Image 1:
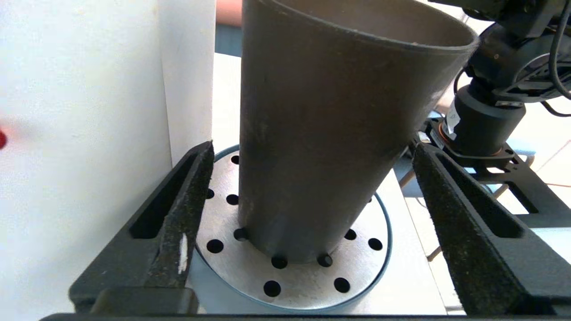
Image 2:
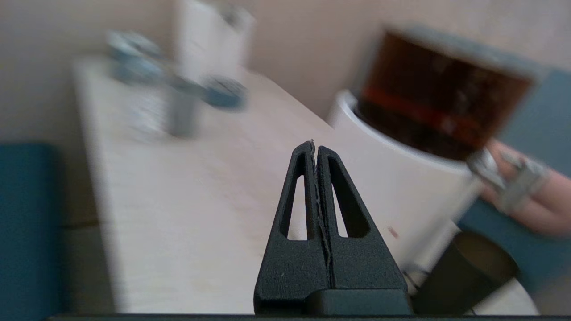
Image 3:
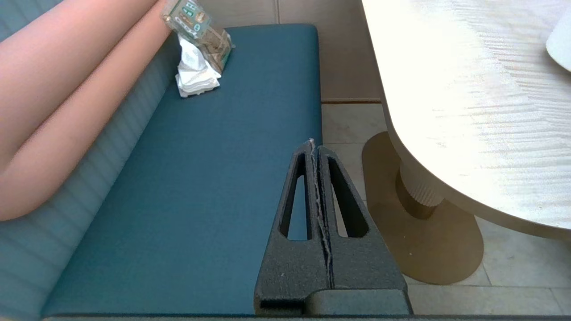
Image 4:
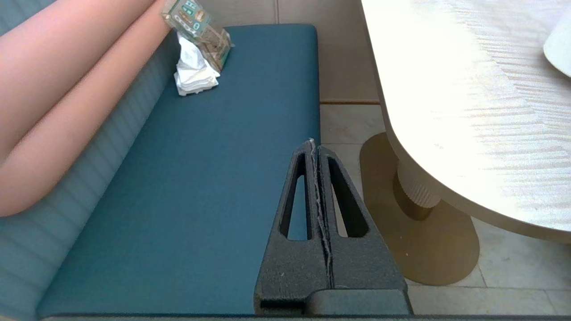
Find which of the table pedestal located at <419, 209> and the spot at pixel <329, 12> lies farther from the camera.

The spot at pixel <329, 12>.

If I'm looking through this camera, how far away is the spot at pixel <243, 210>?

26.0 inches.

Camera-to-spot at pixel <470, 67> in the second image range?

11.5 inches.

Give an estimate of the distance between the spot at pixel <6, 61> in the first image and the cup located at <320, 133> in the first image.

3.2 inches.

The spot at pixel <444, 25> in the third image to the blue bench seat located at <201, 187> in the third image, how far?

24.8 inches.

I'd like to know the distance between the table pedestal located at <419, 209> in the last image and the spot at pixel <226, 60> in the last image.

37.1 inches.

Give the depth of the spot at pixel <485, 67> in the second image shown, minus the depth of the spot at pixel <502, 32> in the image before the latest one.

-9.3 inches.

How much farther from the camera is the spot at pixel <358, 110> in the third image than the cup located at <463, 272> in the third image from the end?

52.7 inches.

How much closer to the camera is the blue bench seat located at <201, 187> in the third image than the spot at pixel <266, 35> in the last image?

22.2 inches.

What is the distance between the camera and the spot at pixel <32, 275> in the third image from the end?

25.4 inches.

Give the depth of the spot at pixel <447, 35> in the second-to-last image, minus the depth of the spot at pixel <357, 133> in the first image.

17.0 inches.

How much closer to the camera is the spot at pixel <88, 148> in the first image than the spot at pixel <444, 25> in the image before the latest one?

18.5 inches.

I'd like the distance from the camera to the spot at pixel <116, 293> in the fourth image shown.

21.4 inches.

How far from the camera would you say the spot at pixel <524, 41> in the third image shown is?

19.7 inches.

